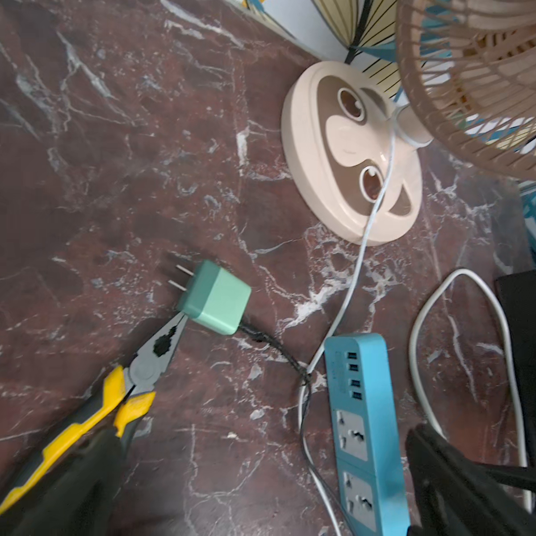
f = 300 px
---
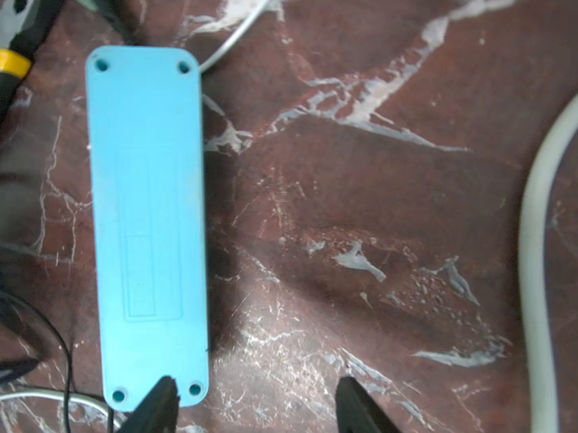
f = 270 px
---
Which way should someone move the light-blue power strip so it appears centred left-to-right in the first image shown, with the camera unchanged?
left
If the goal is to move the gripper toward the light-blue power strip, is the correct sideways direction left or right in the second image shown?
left
